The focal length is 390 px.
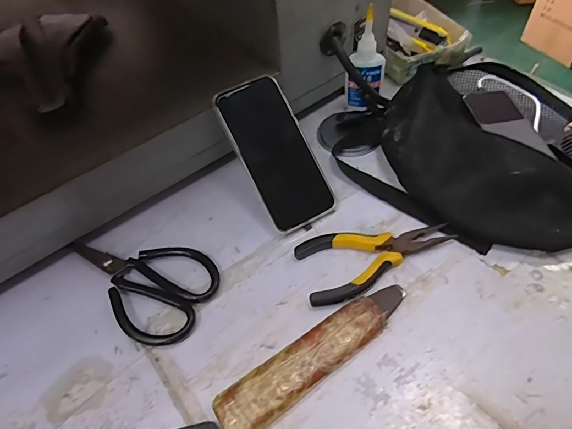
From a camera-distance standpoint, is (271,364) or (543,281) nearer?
(271,364)

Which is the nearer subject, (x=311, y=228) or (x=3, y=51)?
(x=311, y=228)

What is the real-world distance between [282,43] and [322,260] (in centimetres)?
23.8

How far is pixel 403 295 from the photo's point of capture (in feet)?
1.205

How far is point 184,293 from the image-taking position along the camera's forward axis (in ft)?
1.265

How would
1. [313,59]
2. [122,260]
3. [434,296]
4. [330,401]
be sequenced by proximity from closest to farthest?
[330,401] < [434,296] < [122,260] < [313,59]

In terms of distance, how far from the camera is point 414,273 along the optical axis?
0.383 metres

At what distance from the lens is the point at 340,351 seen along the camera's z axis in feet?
1.085

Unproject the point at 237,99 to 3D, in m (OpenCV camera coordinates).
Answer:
(-0.052, -0.122, 0.420)

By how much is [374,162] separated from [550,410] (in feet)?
0.957

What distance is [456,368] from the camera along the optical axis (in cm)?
32.7

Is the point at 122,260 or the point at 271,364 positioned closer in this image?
the point at 271,364

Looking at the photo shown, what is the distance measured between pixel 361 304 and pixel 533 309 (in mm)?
154

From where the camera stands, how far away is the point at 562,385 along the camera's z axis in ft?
1.030

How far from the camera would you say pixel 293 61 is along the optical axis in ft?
1.496

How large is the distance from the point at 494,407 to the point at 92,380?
337 mm

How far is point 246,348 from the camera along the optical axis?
13.92 inches

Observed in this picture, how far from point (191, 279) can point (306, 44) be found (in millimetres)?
294

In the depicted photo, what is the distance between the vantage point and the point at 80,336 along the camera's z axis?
377 mm

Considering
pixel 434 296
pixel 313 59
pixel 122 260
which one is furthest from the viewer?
pixel 313 59

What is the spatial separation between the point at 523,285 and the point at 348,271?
162 millimetres

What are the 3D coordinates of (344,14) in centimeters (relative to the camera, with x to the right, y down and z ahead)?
(6.8, -23.6, 46.4)

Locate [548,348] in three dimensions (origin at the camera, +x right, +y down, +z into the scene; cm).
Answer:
(22.3, 11.4, 33.4)
